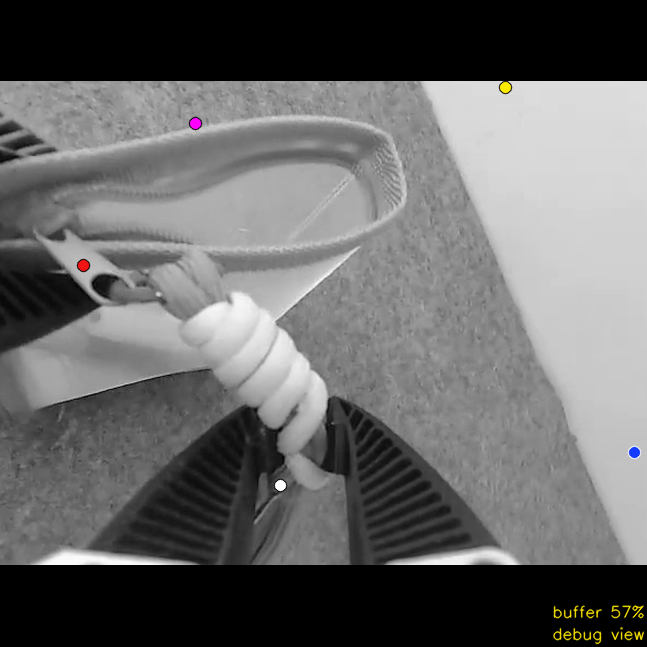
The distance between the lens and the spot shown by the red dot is four inches.
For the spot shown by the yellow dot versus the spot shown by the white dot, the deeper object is the spot shown by the yellow dot.
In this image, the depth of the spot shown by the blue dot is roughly seventeen inches.
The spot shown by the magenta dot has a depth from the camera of fourteen inches.
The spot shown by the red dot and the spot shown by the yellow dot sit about fifteen inches from each other.
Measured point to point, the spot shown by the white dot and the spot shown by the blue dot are eighteen inches apart.
